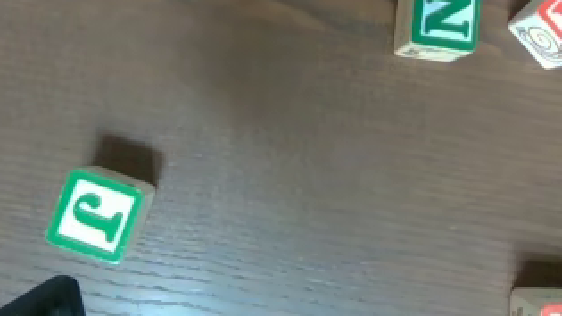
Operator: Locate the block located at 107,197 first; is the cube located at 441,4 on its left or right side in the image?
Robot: right
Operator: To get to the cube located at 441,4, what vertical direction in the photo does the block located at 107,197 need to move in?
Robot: up
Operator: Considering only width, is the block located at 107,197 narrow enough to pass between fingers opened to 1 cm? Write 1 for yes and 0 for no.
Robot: 0
